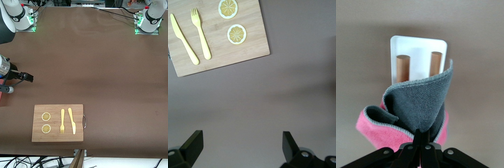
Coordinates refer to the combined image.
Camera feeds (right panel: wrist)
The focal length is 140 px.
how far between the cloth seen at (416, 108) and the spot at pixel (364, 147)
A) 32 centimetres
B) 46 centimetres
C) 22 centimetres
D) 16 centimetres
A) 32 centimetres
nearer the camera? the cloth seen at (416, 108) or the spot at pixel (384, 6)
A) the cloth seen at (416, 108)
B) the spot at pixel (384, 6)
A) the cloth seen at (416, 108)
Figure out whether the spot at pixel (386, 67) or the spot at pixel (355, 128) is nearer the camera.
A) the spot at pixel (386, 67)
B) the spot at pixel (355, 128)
A) the spot at pixel (386, 67)
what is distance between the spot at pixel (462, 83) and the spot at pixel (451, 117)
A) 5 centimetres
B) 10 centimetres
B) 10 centimetres
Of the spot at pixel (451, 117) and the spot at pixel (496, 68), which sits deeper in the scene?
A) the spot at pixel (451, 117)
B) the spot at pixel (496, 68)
A) the spot at pixel (451, 117)
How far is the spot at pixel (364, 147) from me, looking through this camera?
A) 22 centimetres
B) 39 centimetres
B) 39 centimetres
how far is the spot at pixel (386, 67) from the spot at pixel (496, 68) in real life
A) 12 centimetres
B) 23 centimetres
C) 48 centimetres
B) 23 centimetres
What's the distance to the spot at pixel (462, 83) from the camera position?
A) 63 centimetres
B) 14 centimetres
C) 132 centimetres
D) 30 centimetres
D) 30 centimetres
